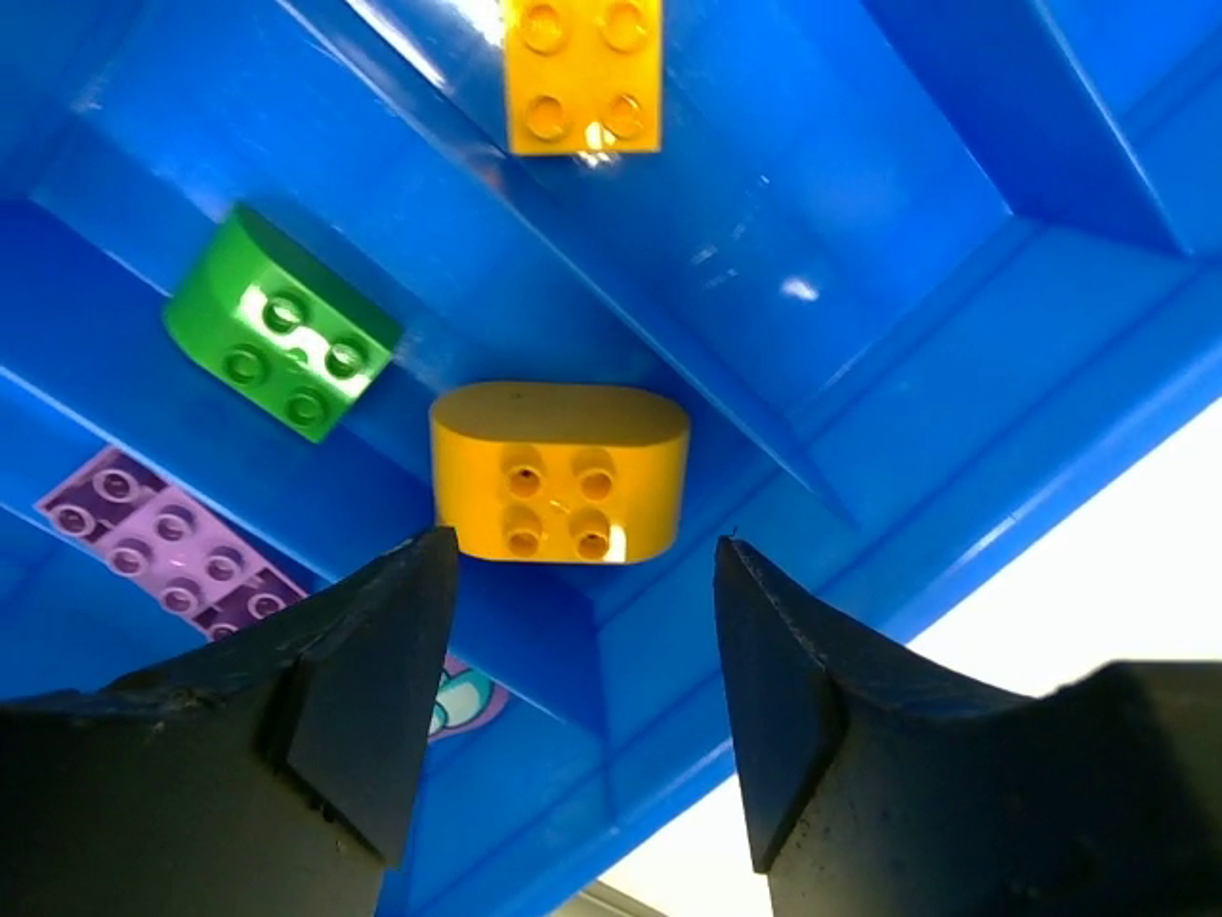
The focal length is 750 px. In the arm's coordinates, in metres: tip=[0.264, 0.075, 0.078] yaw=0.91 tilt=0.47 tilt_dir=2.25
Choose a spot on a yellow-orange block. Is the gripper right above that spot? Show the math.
Yellow-orange block: pixel (548, 472)
Where the gripper would land: (573, 496)
Error right in the image ≈ -0.005 m
Error up in the image ≈ 0.005 m
Image right, in the arm's axes = (cos(yaw), sin(yaw)) = (cos(0.91), sin(0.91)) = (0.614, 0.790)
Image up, in the arm's axes = (-sin(yaw), cos(yaw)) = (-0.790, 0.614)
Move = error right × image right + error up × image up = -0.005 × (0.614, 0.790) + 0.005 × (-0.790, 0.614) = (-0.007, -0.001) m
Target = tip + move = (0.264, 0.075) + (-0.007, -0.001) = (0.257, 0.074) m
Distance to move = √((-0.007)² + (-0.001)²) = 0.007 m
Lined up (within 0.02 m)? 0.007 < 0.02, so yes
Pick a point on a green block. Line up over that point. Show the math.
Green block: pixel (264, 316)
Where the gripper would land: (573, 496)
Error right in the image ≈ -0.066 m
Error up in the image ≈ 0.038 m
Image right, in the arm's axes = (cos(yaw), sin(yaw)) = (cos(0.91), sin(0.91)) = (0.614, 0.790)
Image up, in the arm's axes = (-sin(yaw), cos(yaw)) = (-0.790, 0.614)
Move = error right × image right + error up × image up = -0.066 × (0.614, 0.790) + 0.038 × (-0.790, 0.614) = (-0.071, -0.029) m
Target = tip + move = (0.264, 0.075) + (-0.071, -0.029) = (0.193, 0.046) m
Distance to move = √((-0.071)² + (-0.029)²) = 0.077 m
Lined up already (within 0.02 m)? 0.077 ≥ 0.02, so no
